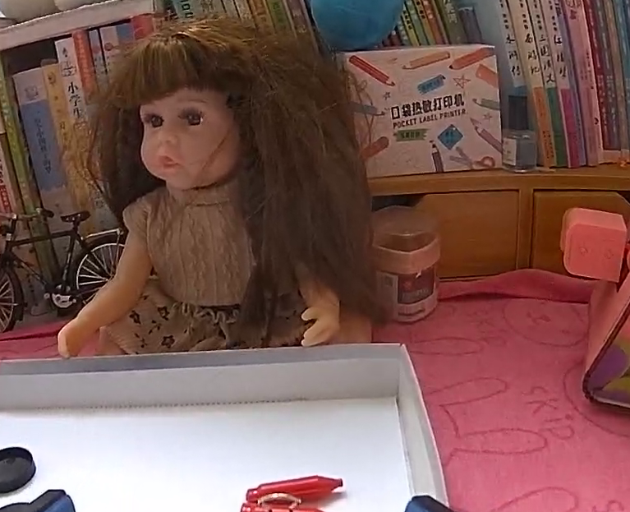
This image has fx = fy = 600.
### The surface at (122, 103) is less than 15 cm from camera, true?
no

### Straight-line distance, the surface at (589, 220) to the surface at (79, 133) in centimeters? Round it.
about 39 cm

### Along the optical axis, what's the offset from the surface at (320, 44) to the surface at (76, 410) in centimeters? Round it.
about -11 cm

